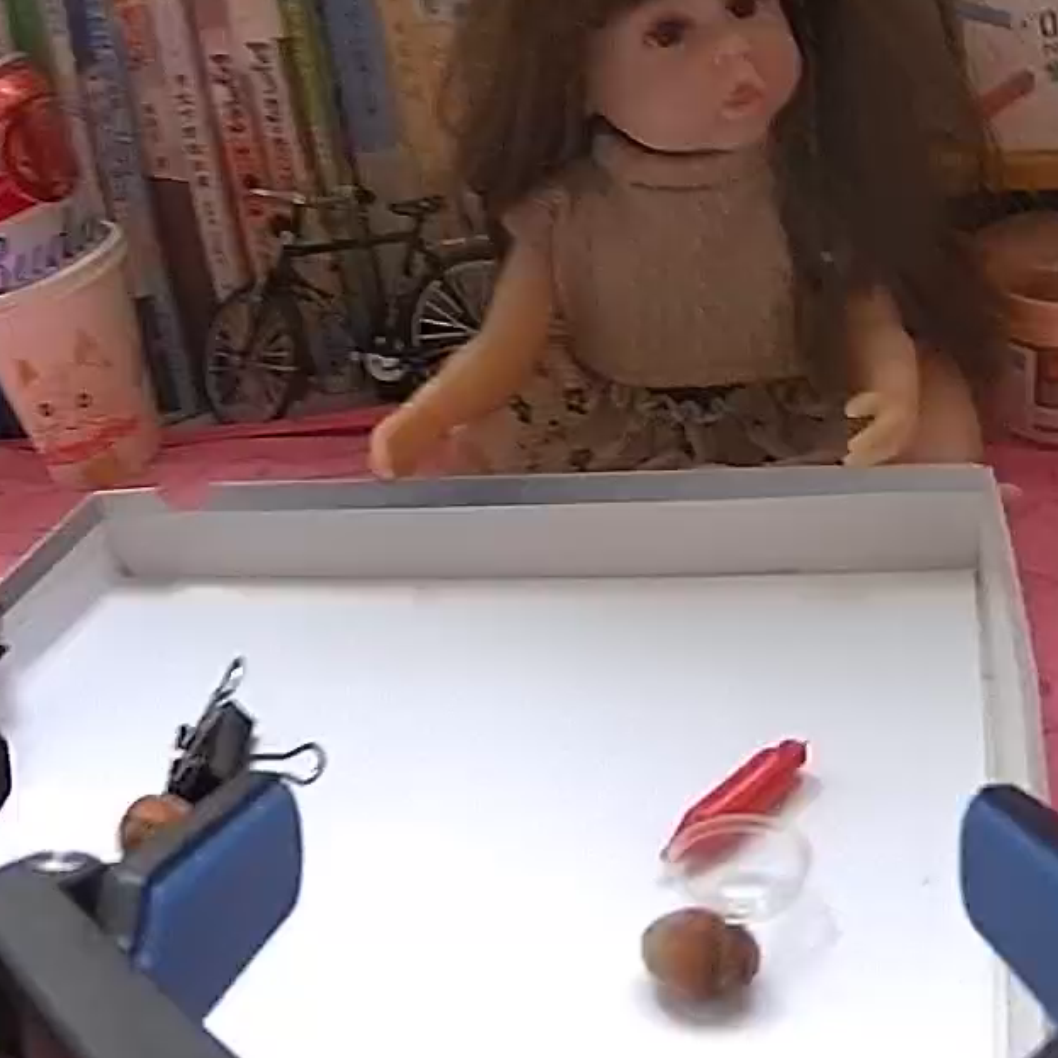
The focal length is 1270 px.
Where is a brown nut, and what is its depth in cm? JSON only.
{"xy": [690, 953], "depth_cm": 23.8}
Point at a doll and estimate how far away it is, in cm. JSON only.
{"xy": [709, 94], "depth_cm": 36.8}
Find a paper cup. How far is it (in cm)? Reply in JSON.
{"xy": [58, 340], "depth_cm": 47.5}
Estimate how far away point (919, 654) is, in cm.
33.5
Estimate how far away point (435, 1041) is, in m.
0.239
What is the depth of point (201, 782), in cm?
30.2
